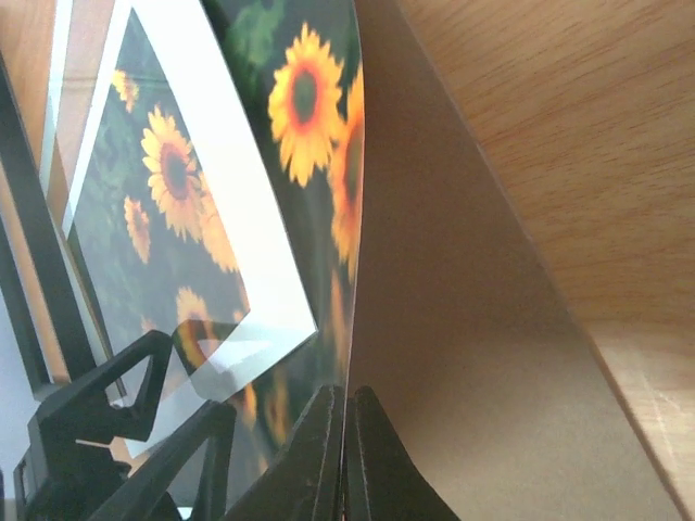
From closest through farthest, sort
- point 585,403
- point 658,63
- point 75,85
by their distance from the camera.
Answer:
1. point 658,63
2. point 585,403
3. point 75,85

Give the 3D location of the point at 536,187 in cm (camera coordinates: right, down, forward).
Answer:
(4.6, -1.7, 10.2)

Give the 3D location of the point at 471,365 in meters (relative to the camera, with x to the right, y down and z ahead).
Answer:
(0.037, 0.031, 0.124)

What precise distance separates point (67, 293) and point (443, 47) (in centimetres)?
47.4

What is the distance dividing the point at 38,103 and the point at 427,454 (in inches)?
17.49

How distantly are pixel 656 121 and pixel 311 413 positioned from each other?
88mm

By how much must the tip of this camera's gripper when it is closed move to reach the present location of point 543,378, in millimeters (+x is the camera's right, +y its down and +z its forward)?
(51, -2, 15)

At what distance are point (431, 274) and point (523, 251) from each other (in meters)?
0.029

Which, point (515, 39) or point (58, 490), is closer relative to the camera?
point (515, 39)

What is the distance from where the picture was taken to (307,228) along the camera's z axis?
15.4cm

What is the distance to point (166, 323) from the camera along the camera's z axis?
0.278 metres

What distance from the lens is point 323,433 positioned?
0.070 metres

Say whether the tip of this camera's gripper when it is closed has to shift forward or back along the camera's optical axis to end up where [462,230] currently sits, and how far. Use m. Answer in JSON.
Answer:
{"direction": "forward", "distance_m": 0.022}

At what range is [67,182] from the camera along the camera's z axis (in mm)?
371

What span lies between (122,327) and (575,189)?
0.356 meters

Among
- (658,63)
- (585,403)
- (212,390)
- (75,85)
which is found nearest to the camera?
(658,63)

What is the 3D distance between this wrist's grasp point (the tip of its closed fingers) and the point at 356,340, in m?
0.056

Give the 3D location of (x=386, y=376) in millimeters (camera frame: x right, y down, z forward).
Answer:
(14, 41, 148)

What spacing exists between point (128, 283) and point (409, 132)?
0.269 metres

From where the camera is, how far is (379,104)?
0.128m

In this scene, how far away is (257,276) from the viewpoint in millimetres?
185

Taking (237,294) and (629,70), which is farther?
(237,294)

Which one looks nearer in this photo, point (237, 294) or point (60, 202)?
point (237, 294)

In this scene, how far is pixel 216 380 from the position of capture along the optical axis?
0.792 ft

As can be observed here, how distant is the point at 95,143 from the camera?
11.77 inches

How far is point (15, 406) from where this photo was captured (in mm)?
676

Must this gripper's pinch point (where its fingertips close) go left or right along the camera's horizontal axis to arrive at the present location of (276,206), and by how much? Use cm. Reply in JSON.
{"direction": "left", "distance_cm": 2.7}
